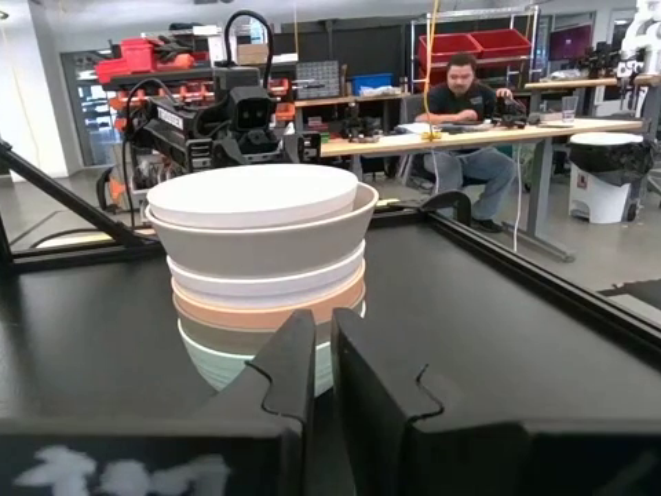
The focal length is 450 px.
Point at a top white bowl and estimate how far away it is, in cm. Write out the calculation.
Position in the image: (267, 194)
Endpoints: (151, 203), (355, 189)
Size in pixels = √((355 − 151)² + (203 − 189)²) = 204 px
True size ≈ 13.3 cm
Distance = focal length × true size ÷ size in pixels = 450 × 13.3 ÷ 204 = 29.3 cm
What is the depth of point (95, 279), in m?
0.661
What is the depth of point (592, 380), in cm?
36.3
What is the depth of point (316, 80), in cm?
353.6
